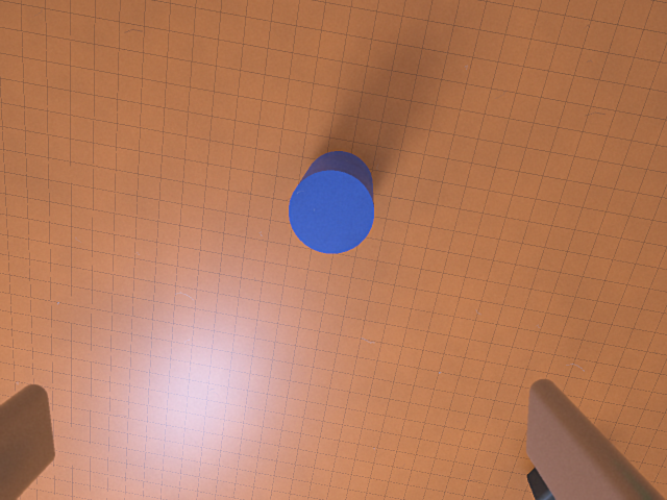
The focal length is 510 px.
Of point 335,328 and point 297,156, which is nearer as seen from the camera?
point 297,156

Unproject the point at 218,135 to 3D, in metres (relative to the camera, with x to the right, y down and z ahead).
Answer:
(-0.068, -0.067, 0.299)

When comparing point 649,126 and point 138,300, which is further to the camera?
point 138,300

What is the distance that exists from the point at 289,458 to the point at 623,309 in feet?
0.82

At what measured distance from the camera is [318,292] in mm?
327

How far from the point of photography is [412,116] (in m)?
0.29

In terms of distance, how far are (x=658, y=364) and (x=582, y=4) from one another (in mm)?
227

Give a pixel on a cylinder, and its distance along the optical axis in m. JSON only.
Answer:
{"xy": [334, 203], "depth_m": 0.240}

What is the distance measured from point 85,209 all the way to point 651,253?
350mm

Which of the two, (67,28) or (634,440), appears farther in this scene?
(634,440)

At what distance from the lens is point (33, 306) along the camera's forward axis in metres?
0.34

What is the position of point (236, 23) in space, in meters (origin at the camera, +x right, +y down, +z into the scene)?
(-0.054, -0.125, 0.278)

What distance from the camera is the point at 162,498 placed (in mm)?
392

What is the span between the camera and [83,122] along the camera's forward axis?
0.30m

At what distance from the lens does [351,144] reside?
295 millimetres

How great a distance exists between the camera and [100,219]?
0.32m

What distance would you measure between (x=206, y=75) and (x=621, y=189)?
9.77 inches

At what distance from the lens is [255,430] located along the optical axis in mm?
365
